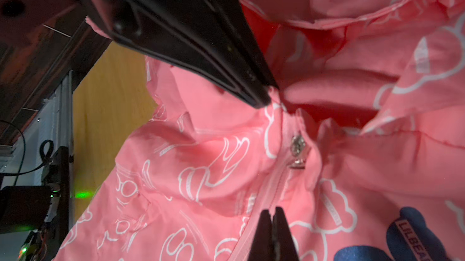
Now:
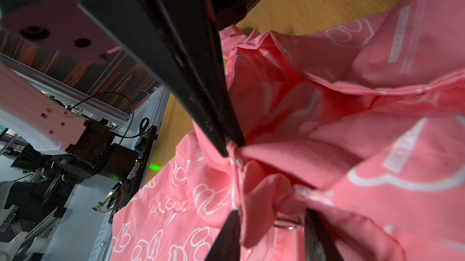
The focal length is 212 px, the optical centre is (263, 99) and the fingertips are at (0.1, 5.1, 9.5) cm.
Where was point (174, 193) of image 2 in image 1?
[125, 213]
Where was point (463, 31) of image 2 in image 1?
out of view
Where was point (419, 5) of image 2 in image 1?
out of view
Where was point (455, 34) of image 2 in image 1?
out of view
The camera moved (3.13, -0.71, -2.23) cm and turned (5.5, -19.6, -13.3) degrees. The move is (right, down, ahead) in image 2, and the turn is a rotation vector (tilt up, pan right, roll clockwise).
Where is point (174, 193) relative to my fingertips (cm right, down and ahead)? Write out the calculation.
In image 1: (125, 213)
Lens distortion: small, but non-square pixels can throw off triangulation
Depth by eye ≈ 29.9 cm
Right of the camera ≈ -12.6 cm
Down from the camera ≈ 12.5 cm
Offset = (right, down, depth) − fingertips = (-12.6, 12.5, 29.9) − (0.1, 5.1, 9.5) = (-12.7, 7.4, 20.4) cm
Between the fingers? no
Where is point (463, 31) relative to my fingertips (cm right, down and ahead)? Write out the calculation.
In image 1: out of view, so can't triangulate
Depth by eye ≈ 11.3 cm
Right of the camera ≈ 10.7 cm
Down from the camera ≈ -3.4 cm
Offset = (right, down, depth) − fingertips = (10.7, -3.4, 11.3) − (0.1, 5.1, 9.5) = (10.6, -8.5, 1.8) cm
Between the fingers? no
